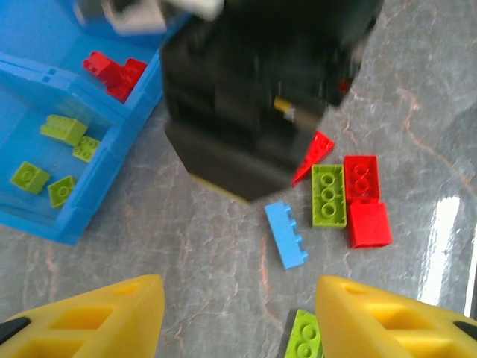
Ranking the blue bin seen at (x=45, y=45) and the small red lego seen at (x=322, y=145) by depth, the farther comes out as the blue bin.
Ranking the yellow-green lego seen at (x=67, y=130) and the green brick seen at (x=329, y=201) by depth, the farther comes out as the yellow-green lego.
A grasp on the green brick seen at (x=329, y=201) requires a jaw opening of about 0.031 m.
